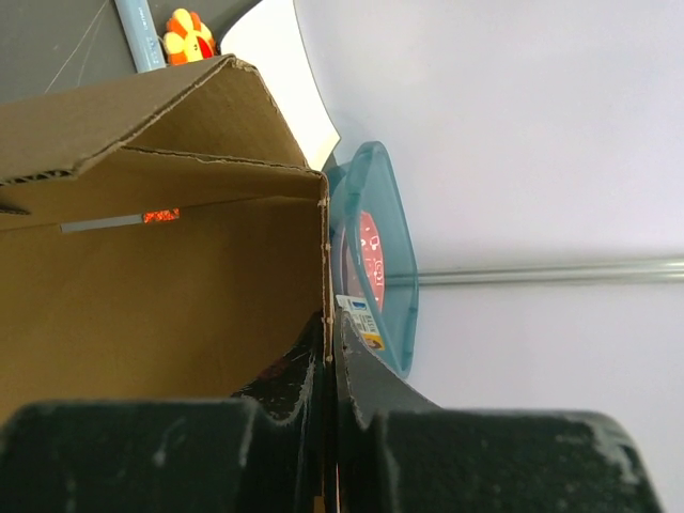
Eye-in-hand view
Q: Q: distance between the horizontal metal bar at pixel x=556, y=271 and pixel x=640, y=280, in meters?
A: around 0.136m
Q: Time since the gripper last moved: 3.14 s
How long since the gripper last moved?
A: 3.14 s
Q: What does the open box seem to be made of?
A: It seems to be made of brown corrugated cardboard.
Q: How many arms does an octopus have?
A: An octopus has eight arms.
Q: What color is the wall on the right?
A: White or pale grey
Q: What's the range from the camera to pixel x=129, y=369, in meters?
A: around 0.171m
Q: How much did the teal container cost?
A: I can't tell its price from the photo.
